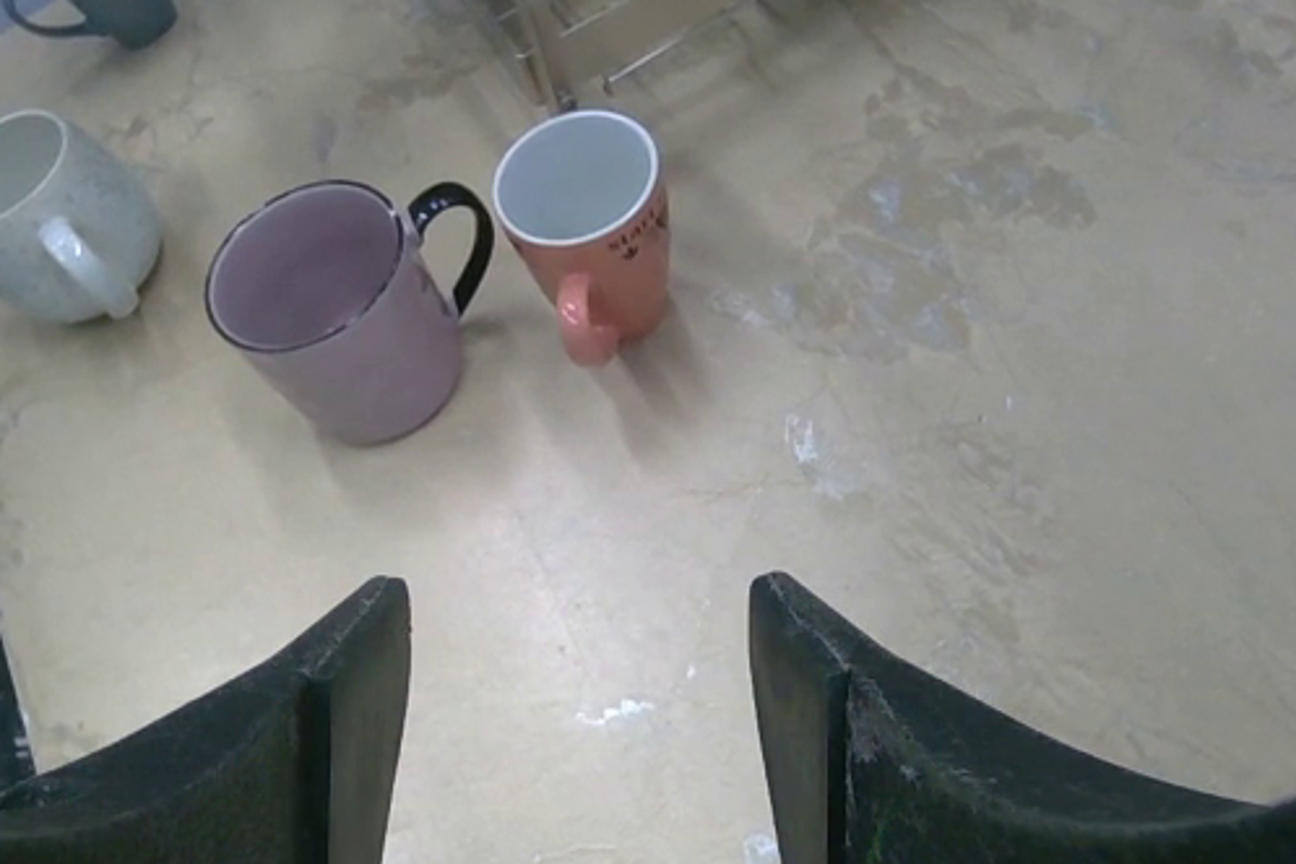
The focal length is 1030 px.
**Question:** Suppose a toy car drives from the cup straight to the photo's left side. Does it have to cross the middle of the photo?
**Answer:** no

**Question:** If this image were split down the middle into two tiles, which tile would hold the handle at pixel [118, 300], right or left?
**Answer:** left

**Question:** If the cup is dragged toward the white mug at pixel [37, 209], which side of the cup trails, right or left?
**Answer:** right

